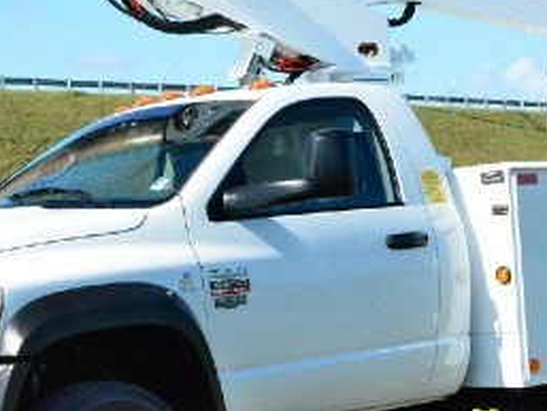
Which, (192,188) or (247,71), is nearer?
(192,188)

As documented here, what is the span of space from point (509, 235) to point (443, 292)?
1.50ft

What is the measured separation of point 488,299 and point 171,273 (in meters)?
1.98

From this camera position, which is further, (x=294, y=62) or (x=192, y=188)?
(x=294, y=62)

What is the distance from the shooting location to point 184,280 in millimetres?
6067

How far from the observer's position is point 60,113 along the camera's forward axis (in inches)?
2419

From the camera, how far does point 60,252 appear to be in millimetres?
5824

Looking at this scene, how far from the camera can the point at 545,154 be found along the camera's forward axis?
6208 centimetres

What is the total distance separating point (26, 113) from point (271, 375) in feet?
182

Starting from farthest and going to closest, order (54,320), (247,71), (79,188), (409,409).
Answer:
(247,71) → (409,409) → (79,188) → (54,320)

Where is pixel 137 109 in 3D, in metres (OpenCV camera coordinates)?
(-0.69, -0.49, 7.37)

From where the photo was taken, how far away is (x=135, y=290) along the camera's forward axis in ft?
19.3

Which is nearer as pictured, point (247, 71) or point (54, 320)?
point (54, 320)

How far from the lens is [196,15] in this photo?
34.1 ft

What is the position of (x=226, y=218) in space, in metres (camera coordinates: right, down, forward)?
(-0.21, 0.06, 6.34)

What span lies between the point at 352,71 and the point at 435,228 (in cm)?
258

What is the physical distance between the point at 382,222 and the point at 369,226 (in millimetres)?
98

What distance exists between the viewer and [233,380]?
6.22 m

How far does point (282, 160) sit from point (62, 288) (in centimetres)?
149

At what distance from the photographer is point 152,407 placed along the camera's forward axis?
587 cm

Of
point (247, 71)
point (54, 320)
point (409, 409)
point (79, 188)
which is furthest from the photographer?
point (247, 71)

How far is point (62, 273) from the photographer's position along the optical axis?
5.74 metres

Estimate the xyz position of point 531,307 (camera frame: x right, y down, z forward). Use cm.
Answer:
(130, 52, 729)
